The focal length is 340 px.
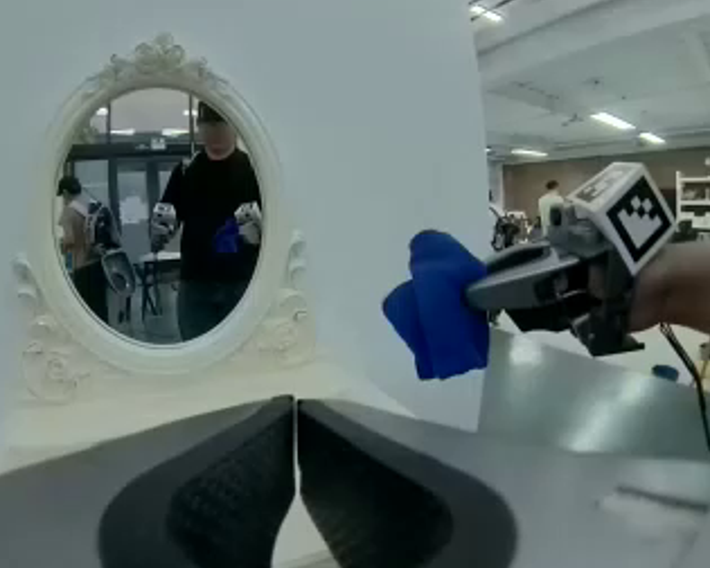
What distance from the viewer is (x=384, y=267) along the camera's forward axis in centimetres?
95.5

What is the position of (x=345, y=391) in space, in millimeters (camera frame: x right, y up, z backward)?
(-17, -248, -790)

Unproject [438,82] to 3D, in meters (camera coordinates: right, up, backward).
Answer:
(0.289, 0.631, -0.981)

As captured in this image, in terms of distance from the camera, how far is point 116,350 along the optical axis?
0.601 meters

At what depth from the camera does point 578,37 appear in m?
2.118

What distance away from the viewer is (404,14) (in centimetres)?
86.8

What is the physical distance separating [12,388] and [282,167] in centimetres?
79.5

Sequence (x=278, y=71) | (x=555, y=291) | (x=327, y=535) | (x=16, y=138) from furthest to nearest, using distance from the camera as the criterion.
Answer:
(x=278, y=71) → (x=16, y=138) → (x=555, y=291) → (x=327, y=535)

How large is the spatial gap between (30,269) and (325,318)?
681 millimetres

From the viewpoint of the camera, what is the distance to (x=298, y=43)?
699mm

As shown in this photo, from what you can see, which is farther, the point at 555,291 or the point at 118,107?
the point at 118,107

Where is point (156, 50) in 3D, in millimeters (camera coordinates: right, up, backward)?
(-381, 461, -499)

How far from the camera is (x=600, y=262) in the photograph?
0.265 m

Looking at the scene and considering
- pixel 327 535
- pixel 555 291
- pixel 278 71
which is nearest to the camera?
pixel 327 535

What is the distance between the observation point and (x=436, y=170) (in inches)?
40.13

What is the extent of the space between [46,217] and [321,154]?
632mm

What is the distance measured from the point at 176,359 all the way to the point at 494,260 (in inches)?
25.56

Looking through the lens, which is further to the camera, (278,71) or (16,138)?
(278,71)

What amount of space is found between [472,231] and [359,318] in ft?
1.726

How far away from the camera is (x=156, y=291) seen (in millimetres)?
674

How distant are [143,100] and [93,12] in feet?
0.748

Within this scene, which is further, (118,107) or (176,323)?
(176,323)

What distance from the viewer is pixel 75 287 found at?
56.9cm
